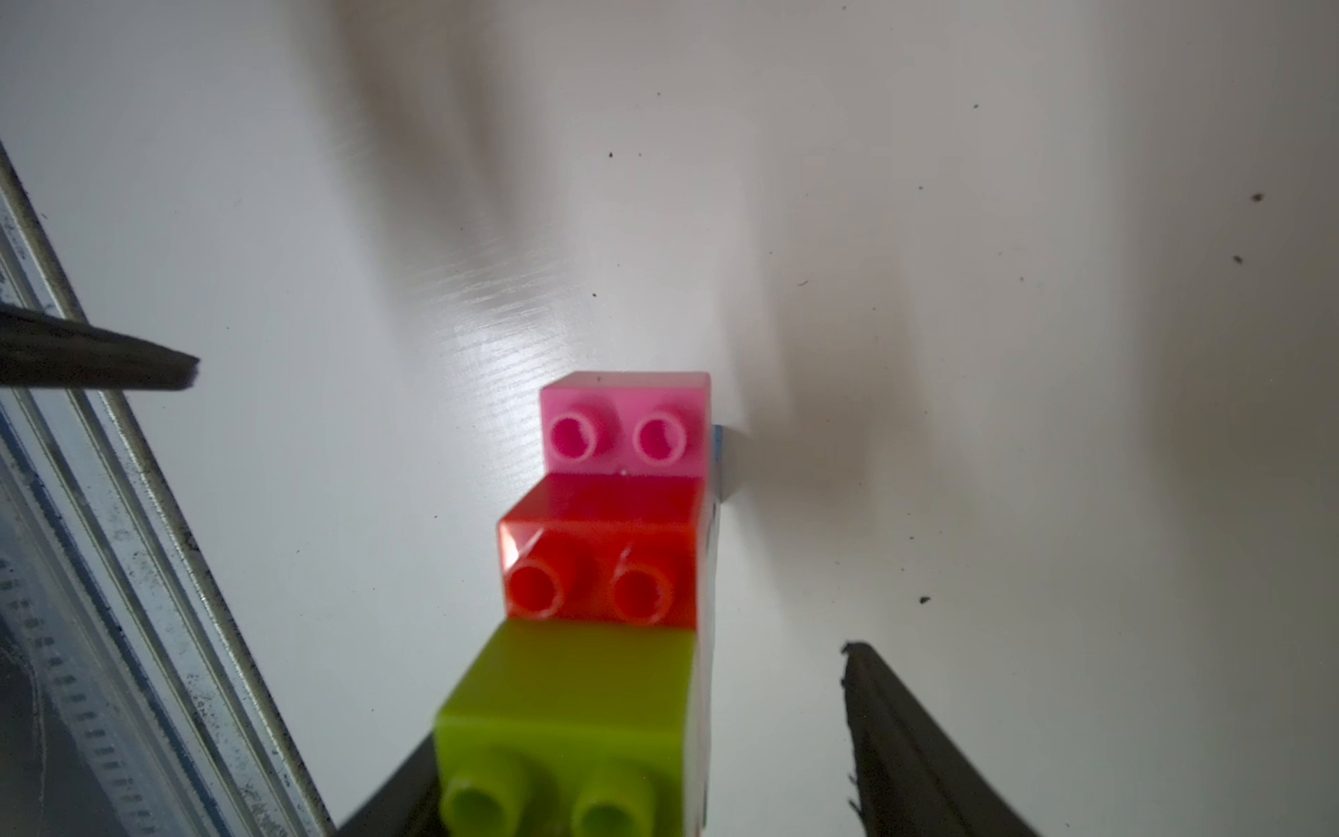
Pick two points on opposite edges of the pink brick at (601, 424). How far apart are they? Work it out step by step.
Real size ≈ 3.0 cm
Edges: (542, 424), (710, 425)
Size in the image = √((710 - 542)² + (425 - 424)²) = 168 px
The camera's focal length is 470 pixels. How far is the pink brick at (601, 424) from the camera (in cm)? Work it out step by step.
Depth = focal length × real size / size in the image = 470 × 3.0 / 168 = 8.4 cm
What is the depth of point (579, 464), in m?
0.087
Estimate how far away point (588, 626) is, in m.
0.072
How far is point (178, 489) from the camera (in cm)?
22.0
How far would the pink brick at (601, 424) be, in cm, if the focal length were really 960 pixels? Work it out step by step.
Depth = focal length × real size / size in the image = 960 × 3.0 / 168 = 17.1 cm
